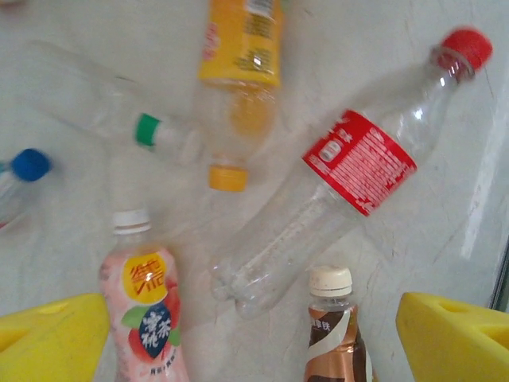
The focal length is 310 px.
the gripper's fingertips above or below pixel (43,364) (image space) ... above
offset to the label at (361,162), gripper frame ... 7 cm right; 1 cm up; 11 cm forward
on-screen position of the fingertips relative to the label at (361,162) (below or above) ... below
